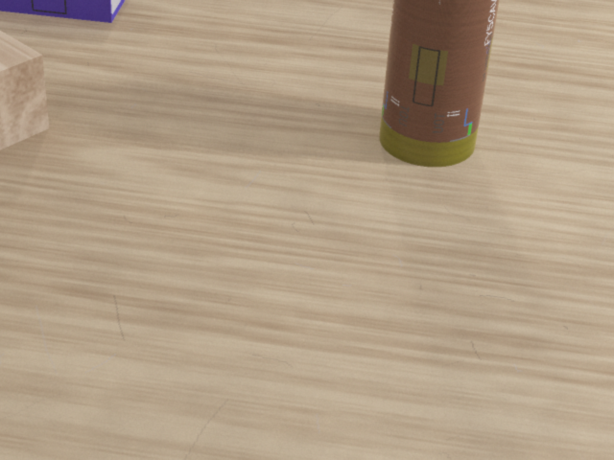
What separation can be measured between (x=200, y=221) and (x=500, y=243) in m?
0.141

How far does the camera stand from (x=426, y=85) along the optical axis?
22.44 inches

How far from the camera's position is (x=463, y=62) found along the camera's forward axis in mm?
563

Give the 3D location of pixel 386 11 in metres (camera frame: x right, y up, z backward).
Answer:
(0.050, 0.139, -0.739)

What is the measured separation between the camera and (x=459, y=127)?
1.924 feet

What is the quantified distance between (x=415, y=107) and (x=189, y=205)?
122mm

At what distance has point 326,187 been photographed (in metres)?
0.578

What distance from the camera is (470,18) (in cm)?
54.9

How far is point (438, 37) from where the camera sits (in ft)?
1.817

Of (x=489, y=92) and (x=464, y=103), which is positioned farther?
(x=489, y=92)

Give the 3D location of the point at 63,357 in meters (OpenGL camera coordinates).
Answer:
(-0.098, -0.052, -0.470)

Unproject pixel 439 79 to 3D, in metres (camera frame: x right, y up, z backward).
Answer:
(0.064, 0.073, -0.566)

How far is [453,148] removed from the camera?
593mm

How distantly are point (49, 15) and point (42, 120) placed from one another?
0.132 m

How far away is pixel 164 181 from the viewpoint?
0.574 metres

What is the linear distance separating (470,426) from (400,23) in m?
0.209

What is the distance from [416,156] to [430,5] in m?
0.084

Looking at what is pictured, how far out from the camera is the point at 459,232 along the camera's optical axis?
0.553 m

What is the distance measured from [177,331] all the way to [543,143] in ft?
0.791
